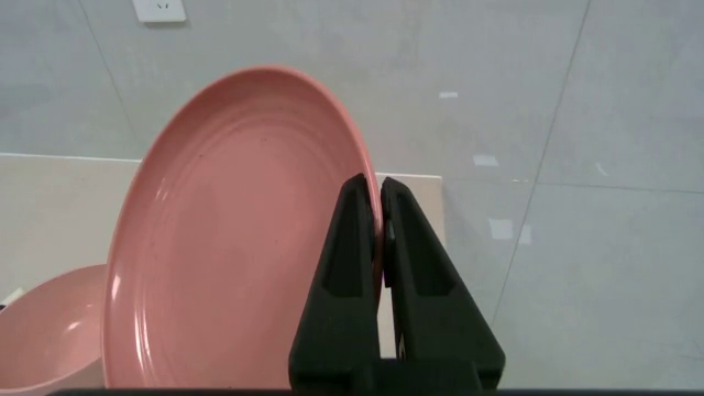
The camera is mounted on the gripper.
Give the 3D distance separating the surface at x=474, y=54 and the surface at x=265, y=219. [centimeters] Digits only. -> 47.9
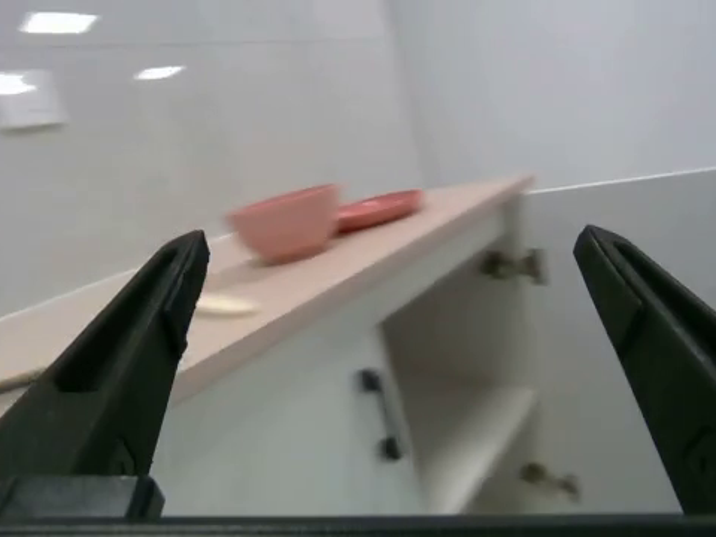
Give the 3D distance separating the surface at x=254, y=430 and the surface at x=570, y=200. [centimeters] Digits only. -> 56.5
